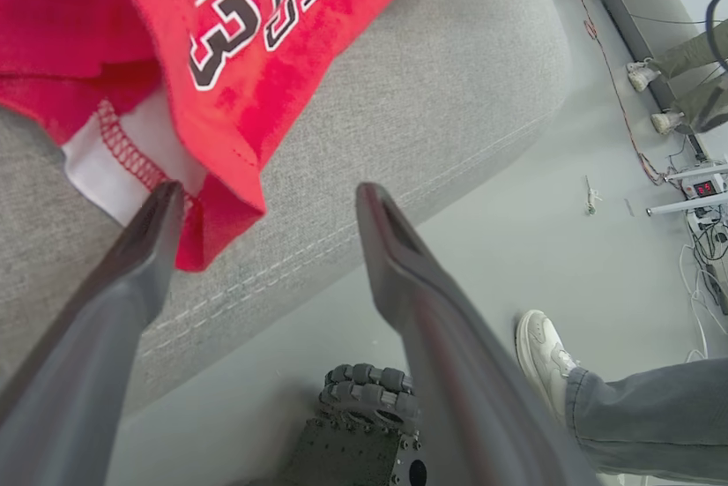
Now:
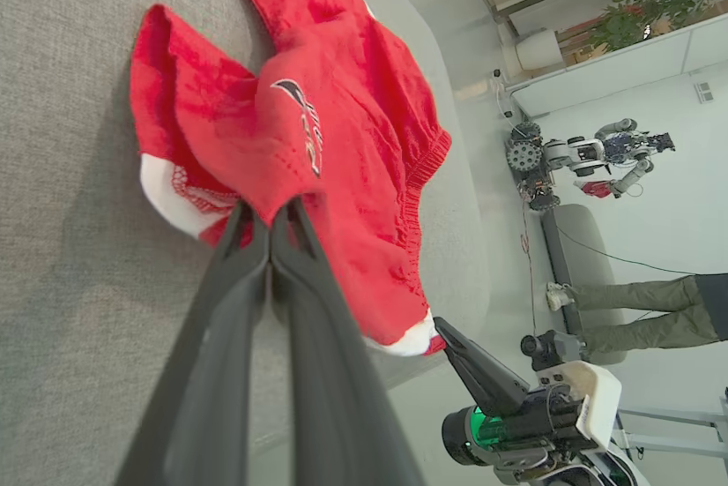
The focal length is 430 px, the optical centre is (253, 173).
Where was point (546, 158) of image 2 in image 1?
out of view
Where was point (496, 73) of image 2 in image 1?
out of view
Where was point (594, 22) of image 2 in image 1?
out of view
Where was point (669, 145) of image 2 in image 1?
out of view
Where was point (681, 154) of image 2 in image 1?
out of view
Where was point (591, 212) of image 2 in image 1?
out of view
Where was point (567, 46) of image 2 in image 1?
out of view
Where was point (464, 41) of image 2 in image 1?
out of view
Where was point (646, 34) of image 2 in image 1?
out of view
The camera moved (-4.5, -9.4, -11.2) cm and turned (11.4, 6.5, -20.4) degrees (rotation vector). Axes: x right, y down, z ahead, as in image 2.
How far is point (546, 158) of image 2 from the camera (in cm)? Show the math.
In image 1: out of view, so can't triangulate
Depth: about 250.9 cm
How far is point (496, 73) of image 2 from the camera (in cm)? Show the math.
In image 1: out of view, so can't triangulate
Depth: about 319.1 cm
